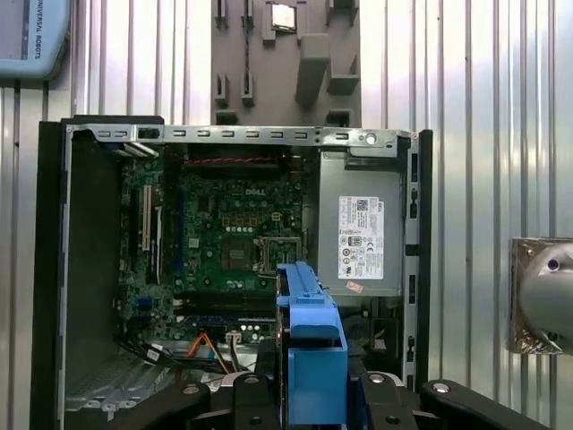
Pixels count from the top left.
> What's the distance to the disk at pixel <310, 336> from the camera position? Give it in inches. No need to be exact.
5 inches
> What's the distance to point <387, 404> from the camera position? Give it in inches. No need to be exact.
4 inches
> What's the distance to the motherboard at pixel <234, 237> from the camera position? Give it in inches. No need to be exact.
19 inches
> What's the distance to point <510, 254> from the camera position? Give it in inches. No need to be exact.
20 inches
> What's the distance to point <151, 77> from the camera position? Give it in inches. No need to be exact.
20 inches
